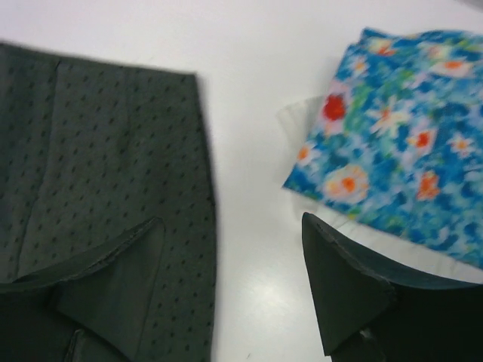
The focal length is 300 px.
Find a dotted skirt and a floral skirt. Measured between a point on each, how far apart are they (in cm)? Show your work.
Dotted skirt: pixel (98, 143), depth ≈ 35.7 cm
Floral skirt: pixel (400, 143), depth ≈ 26.5 cm
Offset in the image plane ≈ 31.5 cm
Depth offset = 35.7 - 26.5 = 9.2 cm
Total distance = √(offset in the image plane² + depth offset²) = √(31.5² + 9.2²) = 32.8 cm
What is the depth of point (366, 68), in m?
0.276
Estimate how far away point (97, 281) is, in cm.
8.2
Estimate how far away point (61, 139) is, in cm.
36.2
